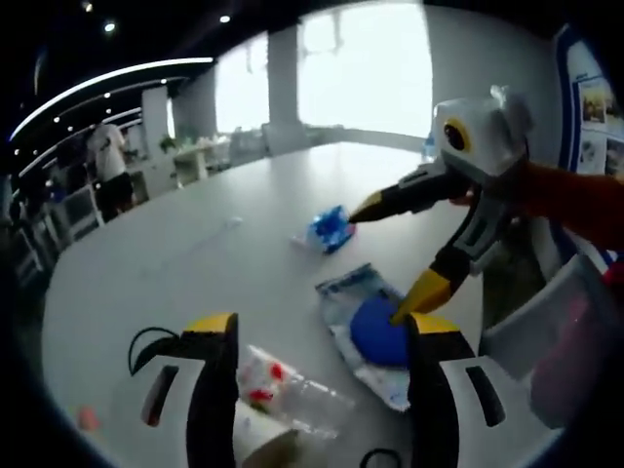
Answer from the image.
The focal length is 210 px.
The camera is separated from the spot at pixel (271, 72) by 8.2 feet.
The estimated distance from the spot at pixel (207, 84) to the spot at pixel (185, 174) is 7.7 feet.
Along the camera's viewing axis, the spot at pixel (207, 84) is 10.9 feet out.
The spot at pixel (233, 299) lies at roughly 1.0 feet from the camera.
